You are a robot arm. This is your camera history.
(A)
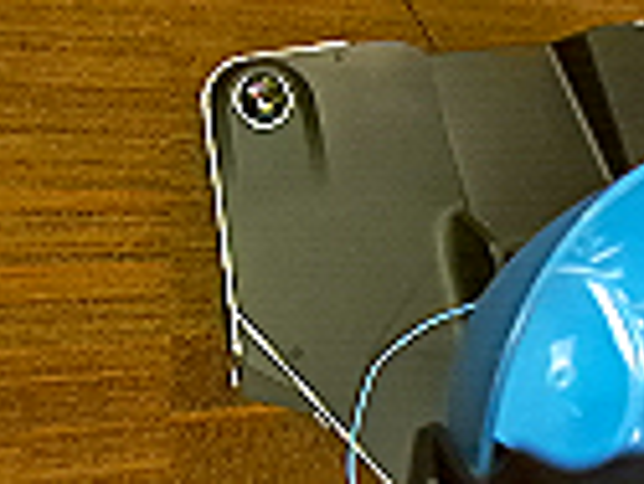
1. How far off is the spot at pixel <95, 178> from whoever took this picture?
57.5 centimeters
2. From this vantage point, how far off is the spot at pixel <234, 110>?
46.0 centimeters
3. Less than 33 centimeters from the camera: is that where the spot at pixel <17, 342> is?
no
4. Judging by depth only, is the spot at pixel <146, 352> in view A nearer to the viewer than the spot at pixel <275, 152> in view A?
no
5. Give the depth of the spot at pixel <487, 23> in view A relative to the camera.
78.4 centimeters
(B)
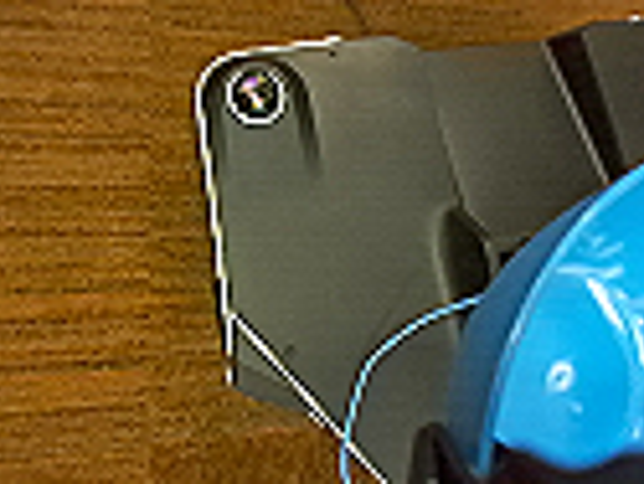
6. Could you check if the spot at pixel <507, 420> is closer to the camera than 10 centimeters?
no
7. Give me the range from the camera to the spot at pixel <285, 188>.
43.1 centimeters
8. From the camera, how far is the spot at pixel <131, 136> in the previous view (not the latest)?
55.7 centimeters
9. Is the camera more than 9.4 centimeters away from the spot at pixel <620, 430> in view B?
yes
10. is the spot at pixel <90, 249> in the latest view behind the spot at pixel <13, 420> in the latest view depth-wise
no
